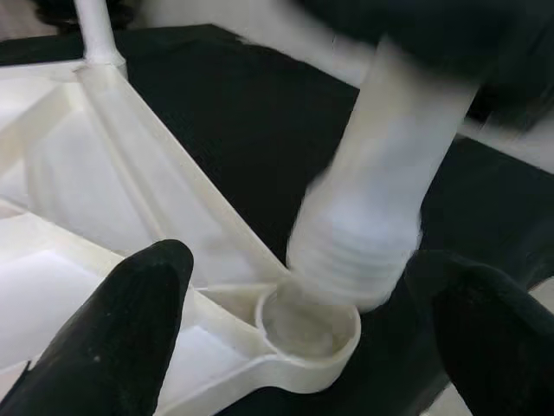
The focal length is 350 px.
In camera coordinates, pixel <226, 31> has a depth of 0.832 m.
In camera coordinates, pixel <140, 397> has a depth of 0.063 m.
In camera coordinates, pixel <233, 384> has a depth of 0.161 m.
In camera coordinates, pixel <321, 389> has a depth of 0.178 m.
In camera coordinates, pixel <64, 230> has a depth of 0.218 m.
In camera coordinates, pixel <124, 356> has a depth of 0.059 m.
